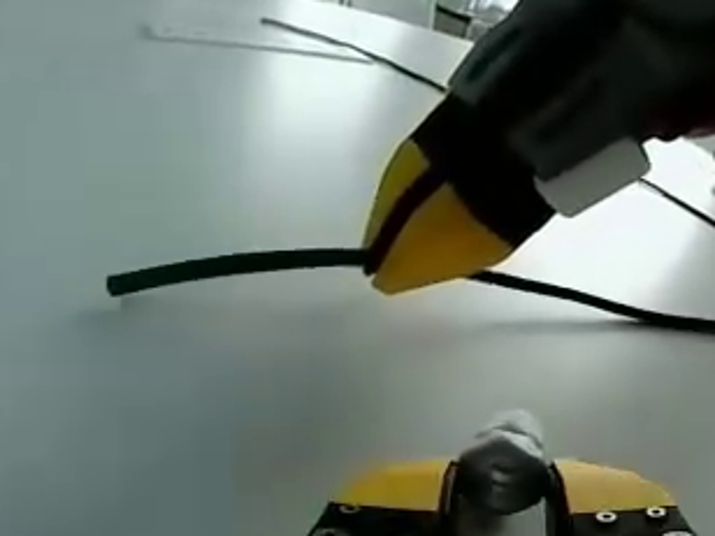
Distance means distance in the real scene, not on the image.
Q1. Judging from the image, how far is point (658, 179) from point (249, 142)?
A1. approximately 56.3 cm

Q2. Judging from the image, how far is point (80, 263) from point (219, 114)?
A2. approximately 17.0 cm

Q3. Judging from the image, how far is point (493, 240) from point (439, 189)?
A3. approximately 2.5 cm

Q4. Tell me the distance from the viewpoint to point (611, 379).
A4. approximately 18.0 cm

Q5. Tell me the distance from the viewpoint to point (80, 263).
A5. approximately 15.3 cm

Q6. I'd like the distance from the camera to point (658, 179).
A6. approximately 57.5 cm

